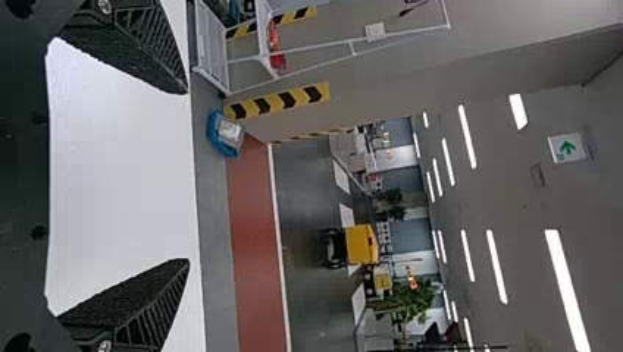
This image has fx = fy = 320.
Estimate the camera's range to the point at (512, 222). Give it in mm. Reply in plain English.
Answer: The z-distance from the camera to the point at (512, 222) is 4586 mm.
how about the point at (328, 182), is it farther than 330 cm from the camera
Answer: yes
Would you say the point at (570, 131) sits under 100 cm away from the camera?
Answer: no
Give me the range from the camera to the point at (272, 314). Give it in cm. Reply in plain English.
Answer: From the lens, the point at (272, 314) is about 260.5 cm away.
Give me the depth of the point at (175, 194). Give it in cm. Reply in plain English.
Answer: From the viewpoint of this photo, the point at (175, 194) is 44.8 cm away.
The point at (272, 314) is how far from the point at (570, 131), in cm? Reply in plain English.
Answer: The point at (272, 314) lies at a distance from the point at (570, 131) of about 302.1 cm.
